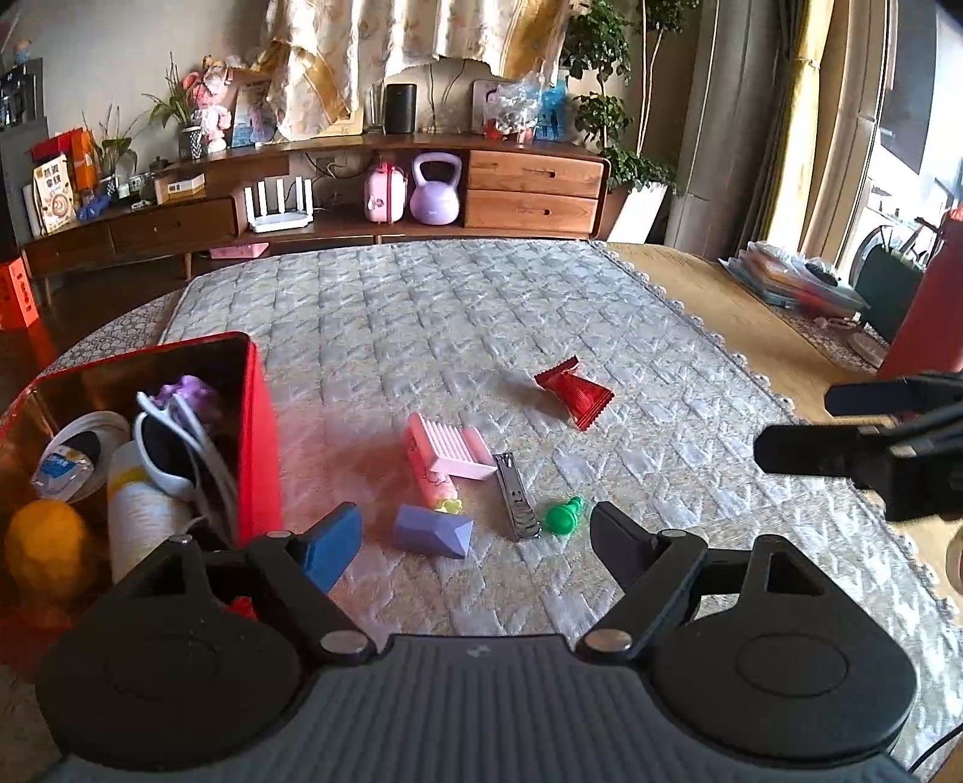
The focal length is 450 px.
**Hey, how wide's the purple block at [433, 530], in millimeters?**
I'd estimate 23 mm.

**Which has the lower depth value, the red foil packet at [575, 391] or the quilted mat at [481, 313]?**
The red foil packet is in front.

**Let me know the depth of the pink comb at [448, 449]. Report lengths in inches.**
Its depth is about 9.6 in.

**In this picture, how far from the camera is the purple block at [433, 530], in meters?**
0.206 m.

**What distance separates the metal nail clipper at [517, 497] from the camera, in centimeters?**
24.1 cm.

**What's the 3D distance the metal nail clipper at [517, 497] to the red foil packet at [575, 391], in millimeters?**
Best guess: 92 mm.

